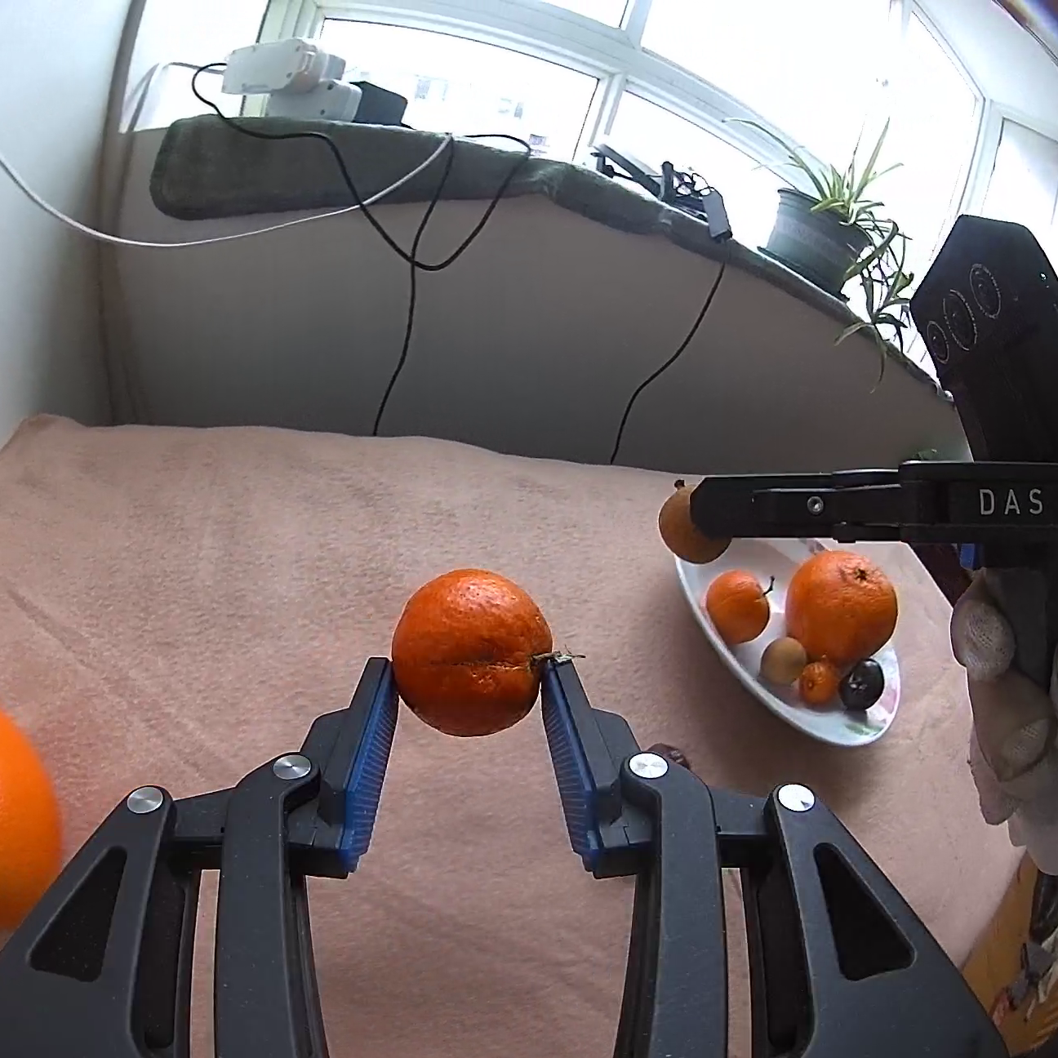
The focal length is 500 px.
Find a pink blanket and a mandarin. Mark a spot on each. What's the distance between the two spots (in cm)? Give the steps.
Pink blanket: at (194, 556), depth ≈ 20.1 cm
Mandarin: at (471, 651), depth ≈ 10.6 cm
Gap across the image ≈ 12.5 cm
Depth gap = 20.1 - 10.6 = 9.5 cm
Distance = √(gap across the image² + depth gap²) = √(12.5² + 9.5²) = 15.7 cm
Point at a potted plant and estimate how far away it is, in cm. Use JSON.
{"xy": [827, 220], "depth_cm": 39.1}
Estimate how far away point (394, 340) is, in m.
0.385
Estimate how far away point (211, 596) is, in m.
0.190
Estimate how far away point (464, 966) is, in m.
0.112
